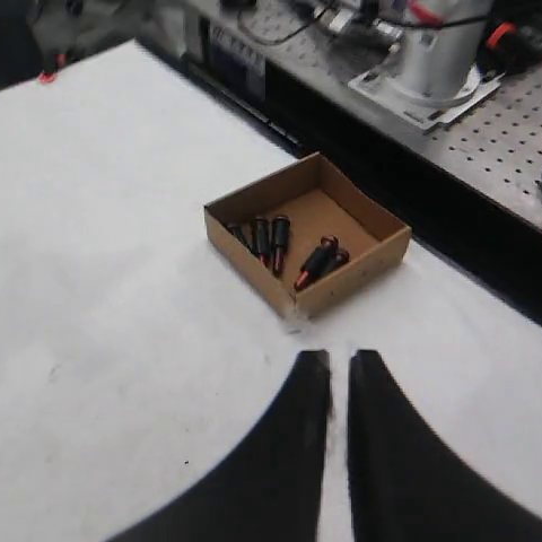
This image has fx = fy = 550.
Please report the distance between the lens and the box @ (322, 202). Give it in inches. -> 24.5 in
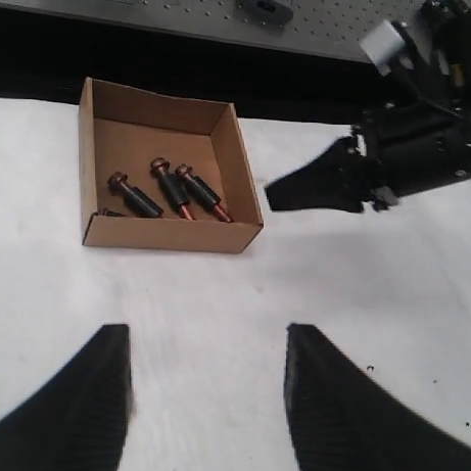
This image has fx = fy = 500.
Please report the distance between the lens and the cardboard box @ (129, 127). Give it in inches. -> 20.5 in
